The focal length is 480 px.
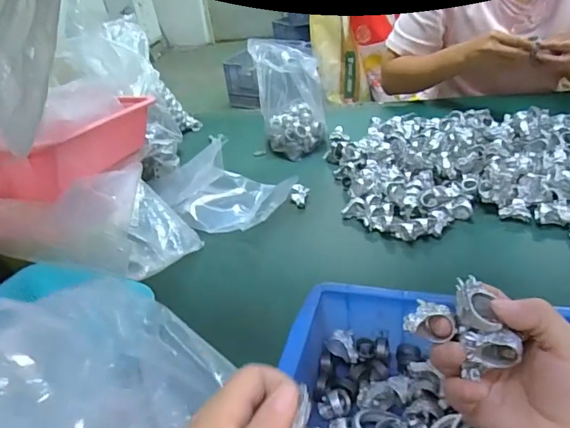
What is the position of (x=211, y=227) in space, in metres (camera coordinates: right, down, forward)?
(-0.108, 0.020, 0.709)

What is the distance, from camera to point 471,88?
104.6 cm

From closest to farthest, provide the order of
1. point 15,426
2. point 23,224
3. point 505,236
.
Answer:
point 15,426
point 23,224
point 505,236

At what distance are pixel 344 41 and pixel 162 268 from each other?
5.540 feet

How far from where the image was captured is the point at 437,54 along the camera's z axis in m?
0.920

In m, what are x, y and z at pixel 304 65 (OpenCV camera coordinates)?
(0.035, -0.259, 0.838)

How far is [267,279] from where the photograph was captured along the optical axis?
0.647m

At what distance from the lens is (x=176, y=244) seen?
0.653 m

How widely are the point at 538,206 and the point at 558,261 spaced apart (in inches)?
3.47

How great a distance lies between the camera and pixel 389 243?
0.668 m

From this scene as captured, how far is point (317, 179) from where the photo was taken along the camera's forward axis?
0.813 meters

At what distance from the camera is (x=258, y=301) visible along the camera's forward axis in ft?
2.030

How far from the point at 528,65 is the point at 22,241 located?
849 mm

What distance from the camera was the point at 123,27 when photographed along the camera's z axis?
102.2 centimetres

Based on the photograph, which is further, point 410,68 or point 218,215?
point 410,68

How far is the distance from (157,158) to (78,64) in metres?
0.238

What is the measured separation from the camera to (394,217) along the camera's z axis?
0.670 metres

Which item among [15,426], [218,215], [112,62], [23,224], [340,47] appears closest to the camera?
[15,426]

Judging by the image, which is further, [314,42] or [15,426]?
[314,42]

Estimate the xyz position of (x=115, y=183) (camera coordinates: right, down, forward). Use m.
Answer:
(-0.222, -0.040, 0.633)

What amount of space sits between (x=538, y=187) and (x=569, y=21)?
48.6 cm

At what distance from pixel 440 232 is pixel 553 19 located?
595 millimetres

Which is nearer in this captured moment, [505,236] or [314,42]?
[505,236]
